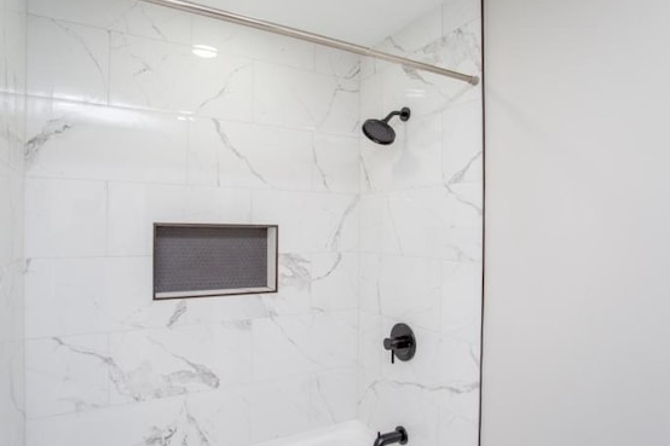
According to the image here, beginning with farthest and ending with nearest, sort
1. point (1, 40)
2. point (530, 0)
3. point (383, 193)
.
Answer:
point (383, 193), point (530, 0), point (1, 40)

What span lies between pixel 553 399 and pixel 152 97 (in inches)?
75.2

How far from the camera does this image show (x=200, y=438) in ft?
5.85

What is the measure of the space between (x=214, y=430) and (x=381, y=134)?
61.7 inches

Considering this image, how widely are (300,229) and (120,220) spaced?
83 centimetres

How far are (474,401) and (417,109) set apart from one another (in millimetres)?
1275

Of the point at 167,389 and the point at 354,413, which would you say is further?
the point at 354,413

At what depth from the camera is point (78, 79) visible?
62.7 inches

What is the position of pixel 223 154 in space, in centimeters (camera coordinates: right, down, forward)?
(-52, -32, 187)

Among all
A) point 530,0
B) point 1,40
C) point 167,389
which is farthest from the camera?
point 167,389

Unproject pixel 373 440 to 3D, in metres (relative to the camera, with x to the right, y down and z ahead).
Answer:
(0.20, 1.13, 2.05)

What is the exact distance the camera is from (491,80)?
1.55m

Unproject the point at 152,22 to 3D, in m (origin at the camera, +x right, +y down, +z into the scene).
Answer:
(-0.79, -0.86, 1.74)

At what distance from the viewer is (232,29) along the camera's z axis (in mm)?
1909

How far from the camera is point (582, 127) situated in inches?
49.2

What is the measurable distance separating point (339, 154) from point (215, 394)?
4.43 ft

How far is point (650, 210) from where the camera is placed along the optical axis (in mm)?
1086

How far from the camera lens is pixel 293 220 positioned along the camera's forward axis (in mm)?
2040

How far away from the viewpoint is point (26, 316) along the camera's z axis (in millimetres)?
1485

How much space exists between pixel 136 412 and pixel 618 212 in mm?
1915

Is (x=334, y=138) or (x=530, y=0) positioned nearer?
(x=530, y=0)

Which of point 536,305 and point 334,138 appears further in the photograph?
point 334,138

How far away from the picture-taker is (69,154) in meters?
1.57
